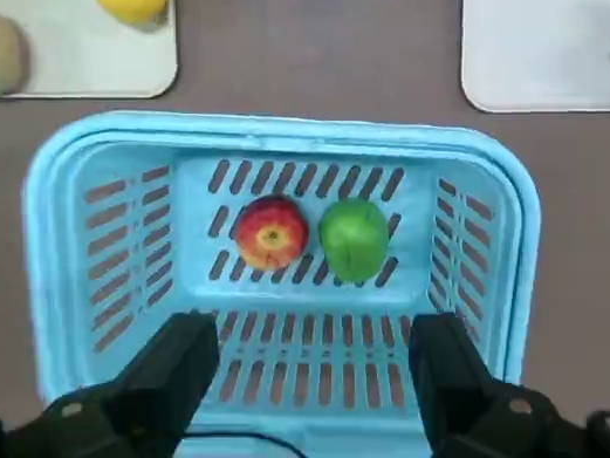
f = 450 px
Tell me if the green apple is wider than 5 inches. -> no
